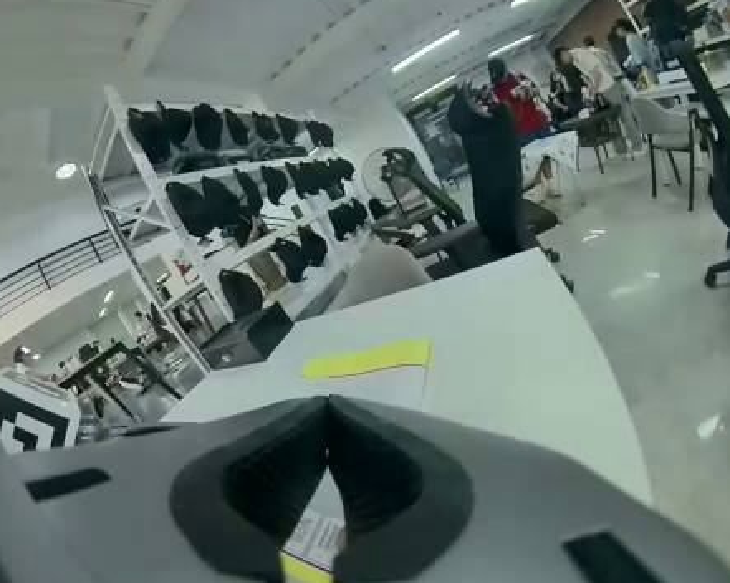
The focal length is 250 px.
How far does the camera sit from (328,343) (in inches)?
17.59

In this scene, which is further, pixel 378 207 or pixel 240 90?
pixel 378 207

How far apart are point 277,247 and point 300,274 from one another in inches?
7.12

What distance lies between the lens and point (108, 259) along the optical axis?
12.036 feet

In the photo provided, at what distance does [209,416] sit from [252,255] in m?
0.791

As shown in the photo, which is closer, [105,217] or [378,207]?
[105,217]

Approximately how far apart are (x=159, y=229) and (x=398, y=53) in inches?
178.51

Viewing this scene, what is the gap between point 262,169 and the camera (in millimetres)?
1210

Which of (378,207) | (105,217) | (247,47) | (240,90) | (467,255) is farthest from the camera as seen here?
(378,207)

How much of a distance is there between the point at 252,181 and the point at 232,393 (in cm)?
99.2

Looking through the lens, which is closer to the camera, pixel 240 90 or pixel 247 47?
pixel 247 47

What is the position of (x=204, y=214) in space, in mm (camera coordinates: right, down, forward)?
(-607, -291, 803)

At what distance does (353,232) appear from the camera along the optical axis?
1.949 metres

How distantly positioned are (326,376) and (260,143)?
1.759 meters

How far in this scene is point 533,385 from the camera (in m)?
0.192

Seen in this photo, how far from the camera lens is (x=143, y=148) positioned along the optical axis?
0.659 m

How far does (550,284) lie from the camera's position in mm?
286

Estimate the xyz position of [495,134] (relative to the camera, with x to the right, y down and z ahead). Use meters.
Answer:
(0.446, -0.502, 0.703)

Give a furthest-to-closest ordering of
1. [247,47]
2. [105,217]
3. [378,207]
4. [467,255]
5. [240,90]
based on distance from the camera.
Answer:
[378,207]
[240,90]
[247,47]
[105,217]
[467,255]

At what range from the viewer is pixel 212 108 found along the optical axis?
2.938 feet

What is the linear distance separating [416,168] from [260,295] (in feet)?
3.518

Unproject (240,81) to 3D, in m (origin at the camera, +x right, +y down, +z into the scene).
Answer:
(-1.342, -2.383, 2.059)

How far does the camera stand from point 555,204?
2116mm
